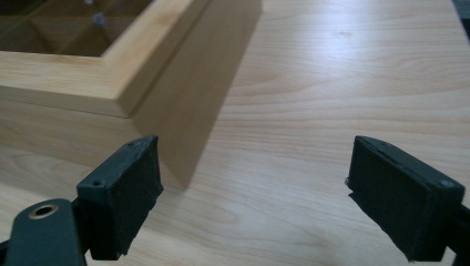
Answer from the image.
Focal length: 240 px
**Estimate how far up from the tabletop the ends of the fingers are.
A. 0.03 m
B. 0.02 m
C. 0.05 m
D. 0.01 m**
C

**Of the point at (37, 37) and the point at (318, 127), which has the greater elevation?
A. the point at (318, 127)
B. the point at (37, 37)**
B

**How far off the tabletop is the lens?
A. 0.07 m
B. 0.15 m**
B

